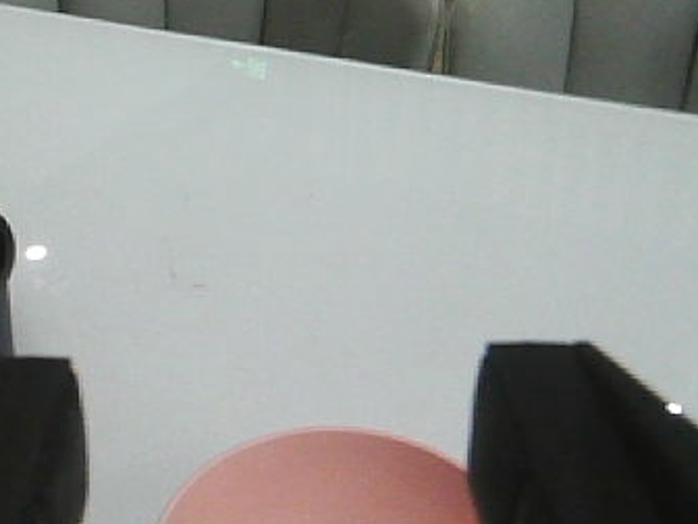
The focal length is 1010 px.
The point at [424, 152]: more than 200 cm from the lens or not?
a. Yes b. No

b. No

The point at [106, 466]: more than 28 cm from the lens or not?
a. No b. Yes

b. Yes

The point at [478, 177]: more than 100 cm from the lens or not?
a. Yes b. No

b. No

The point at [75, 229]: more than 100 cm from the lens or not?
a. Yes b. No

b. No

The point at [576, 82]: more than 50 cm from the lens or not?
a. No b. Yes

b. Yes

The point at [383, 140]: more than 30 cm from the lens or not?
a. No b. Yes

b. Yes

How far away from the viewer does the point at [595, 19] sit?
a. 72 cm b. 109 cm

b. 109 cm

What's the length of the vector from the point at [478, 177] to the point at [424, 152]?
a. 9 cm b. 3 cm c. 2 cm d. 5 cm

d. 5 cm

